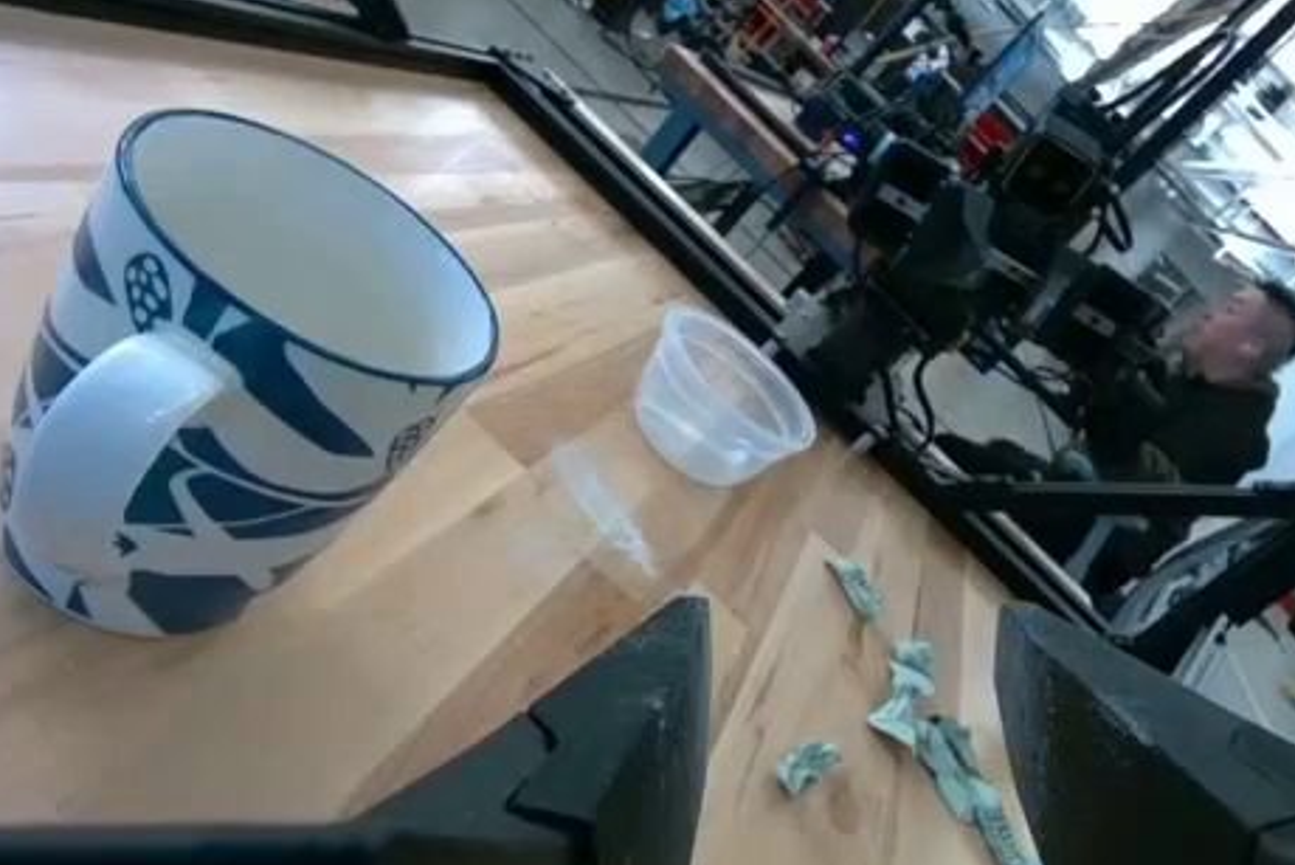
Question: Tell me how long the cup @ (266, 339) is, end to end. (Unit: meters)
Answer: 0.126 m

